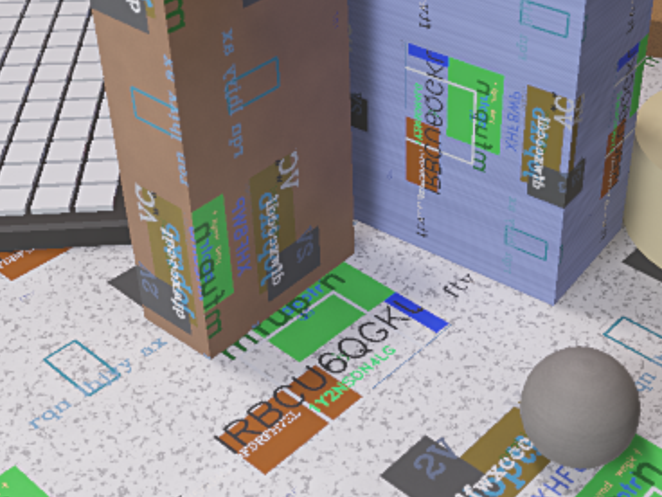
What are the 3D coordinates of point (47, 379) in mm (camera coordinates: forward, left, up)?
(454, 109, -50)

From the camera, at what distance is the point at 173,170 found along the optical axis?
1.326ft

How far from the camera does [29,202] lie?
20.53 inches

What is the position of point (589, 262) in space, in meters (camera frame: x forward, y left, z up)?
(0.489, -0.114, -0.006)

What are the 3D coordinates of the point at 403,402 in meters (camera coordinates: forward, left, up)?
(0.434, -0.028, -0.059)

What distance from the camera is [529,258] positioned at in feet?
1.528

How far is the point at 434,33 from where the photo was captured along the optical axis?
0.434m

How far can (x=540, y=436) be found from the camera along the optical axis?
388 millimetres

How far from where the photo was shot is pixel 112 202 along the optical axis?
514 mm

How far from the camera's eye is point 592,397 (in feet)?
1.242

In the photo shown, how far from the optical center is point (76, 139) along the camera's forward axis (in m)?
0.558

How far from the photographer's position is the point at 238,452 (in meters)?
0.419
